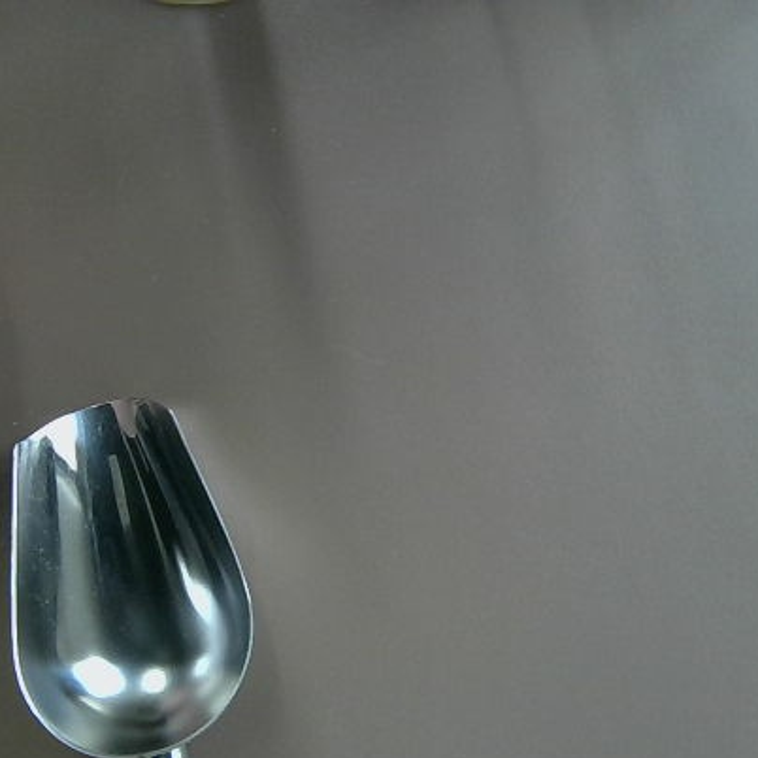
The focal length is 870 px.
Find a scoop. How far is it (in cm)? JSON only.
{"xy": [131, 604], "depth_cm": 36.2}
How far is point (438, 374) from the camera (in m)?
0.39
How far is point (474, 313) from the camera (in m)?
0.39
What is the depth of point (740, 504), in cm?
38.3
